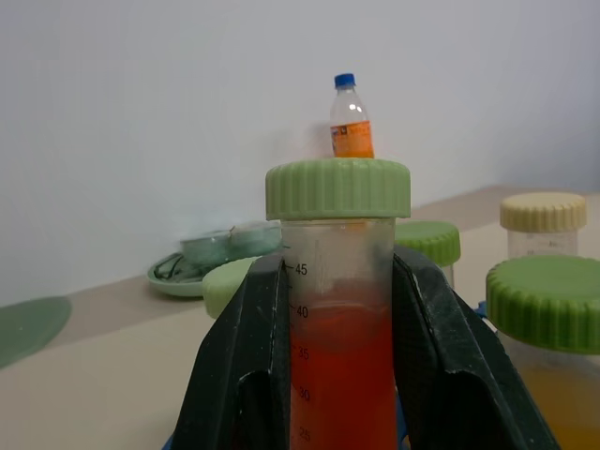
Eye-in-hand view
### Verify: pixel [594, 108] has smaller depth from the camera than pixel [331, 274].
No

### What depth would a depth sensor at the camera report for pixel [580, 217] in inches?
6.5 in

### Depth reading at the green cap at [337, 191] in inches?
3.1 in

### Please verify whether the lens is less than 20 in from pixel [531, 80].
No

